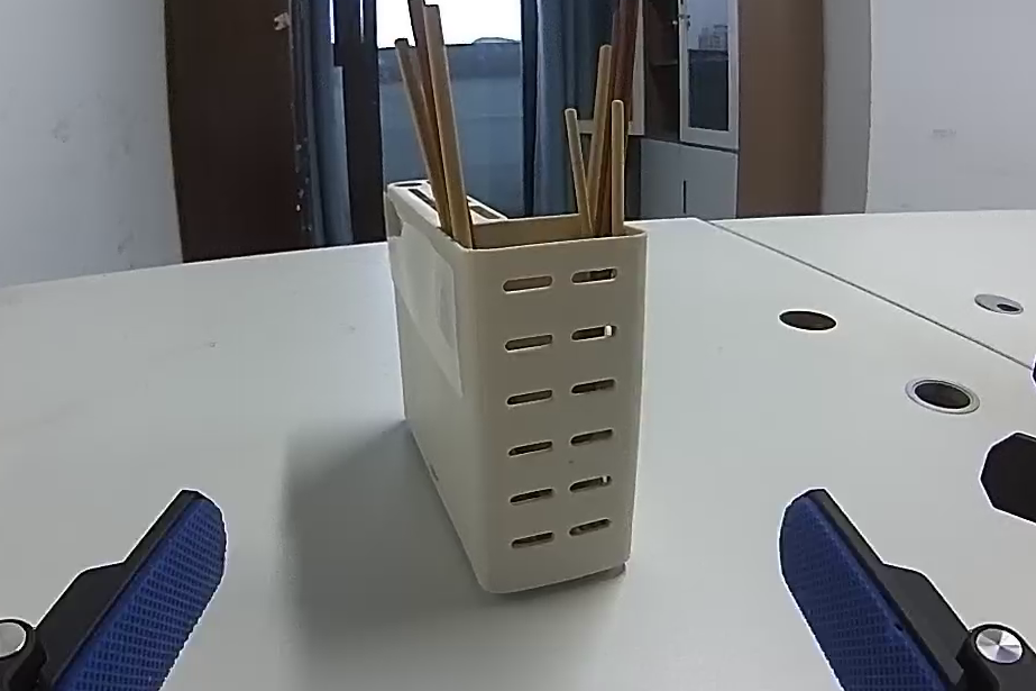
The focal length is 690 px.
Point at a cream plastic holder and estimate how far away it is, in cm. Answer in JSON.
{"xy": [518, 335], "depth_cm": 26.9}
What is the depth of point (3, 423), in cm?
46.1
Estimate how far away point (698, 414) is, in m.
0.484
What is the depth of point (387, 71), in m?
3.309
